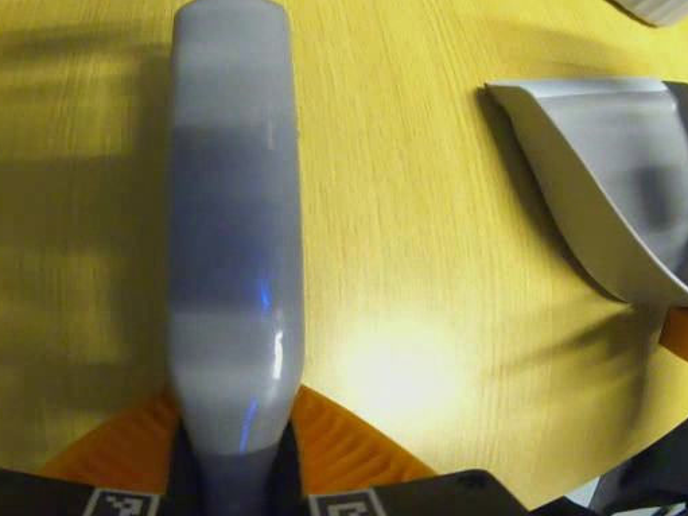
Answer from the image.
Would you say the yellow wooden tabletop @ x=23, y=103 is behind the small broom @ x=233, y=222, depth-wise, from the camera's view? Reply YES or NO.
YES.
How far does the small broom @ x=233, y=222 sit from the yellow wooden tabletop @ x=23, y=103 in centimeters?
12.2 cm.
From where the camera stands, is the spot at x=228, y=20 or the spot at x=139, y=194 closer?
The spot at x=228, y=20.
